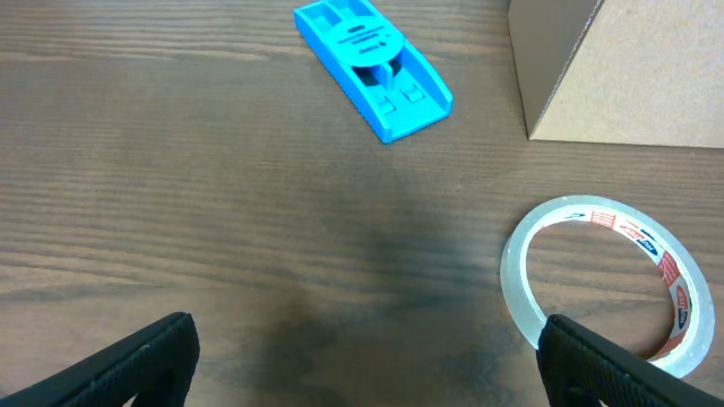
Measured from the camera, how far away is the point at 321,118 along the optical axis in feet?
0.812

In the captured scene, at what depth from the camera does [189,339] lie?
3.85 inches

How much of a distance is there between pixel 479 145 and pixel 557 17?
79 mm

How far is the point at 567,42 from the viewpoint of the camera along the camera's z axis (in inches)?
7.07

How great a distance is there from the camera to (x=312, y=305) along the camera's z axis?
0.184 metres

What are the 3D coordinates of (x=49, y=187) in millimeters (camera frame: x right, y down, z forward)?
(-198, -11, 227)

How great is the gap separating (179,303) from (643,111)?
0.272 meters

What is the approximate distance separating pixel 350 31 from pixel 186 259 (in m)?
0.182

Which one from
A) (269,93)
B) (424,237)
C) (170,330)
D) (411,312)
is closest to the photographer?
(170,330)

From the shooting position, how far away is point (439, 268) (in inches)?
7.51

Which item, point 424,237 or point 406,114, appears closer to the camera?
point 424,237

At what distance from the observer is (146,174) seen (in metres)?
0.229

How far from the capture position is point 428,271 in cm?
19.0

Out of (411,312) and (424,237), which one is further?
(424,237)

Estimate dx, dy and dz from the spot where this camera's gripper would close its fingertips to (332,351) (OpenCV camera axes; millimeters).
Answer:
(-14, 35, 77)

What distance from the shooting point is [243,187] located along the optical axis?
222mm

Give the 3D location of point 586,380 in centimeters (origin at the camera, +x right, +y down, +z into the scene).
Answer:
(4.7, 3.7, 7.7)

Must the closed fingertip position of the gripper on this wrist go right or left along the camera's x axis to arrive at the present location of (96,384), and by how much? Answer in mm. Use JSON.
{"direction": "left", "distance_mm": 46}

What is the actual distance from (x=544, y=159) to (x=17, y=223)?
1.041 ft

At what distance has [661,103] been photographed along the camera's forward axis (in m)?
0.199

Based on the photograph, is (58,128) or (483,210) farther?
(58,128)

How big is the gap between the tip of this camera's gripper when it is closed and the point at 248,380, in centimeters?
10.1

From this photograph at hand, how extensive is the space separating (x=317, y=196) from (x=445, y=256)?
8.0 centimetres

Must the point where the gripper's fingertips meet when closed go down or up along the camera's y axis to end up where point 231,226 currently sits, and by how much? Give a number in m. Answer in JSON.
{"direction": "up", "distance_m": 0.021}

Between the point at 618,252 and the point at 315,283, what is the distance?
0.523ft

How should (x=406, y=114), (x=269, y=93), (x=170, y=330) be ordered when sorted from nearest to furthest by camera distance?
(x=170, y=330) < (x=406, y=114) < (x=269, y=93)

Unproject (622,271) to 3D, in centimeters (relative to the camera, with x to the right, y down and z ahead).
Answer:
(13.2, 3.5, 18.6)
